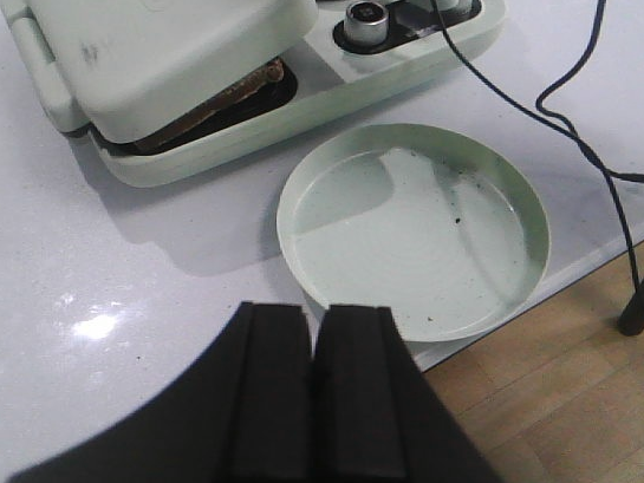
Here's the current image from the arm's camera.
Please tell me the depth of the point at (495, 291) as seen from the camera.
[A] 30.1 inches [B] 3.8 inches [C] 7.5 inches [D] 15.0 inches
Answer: [D]
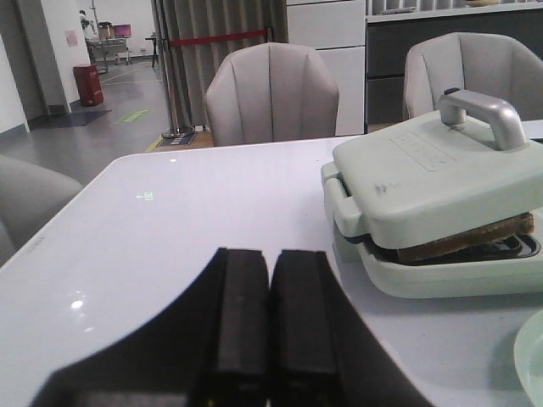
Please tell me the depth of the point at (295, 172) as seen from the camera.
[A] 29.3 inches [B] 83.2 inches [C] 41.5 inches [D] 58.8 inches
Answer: [A]
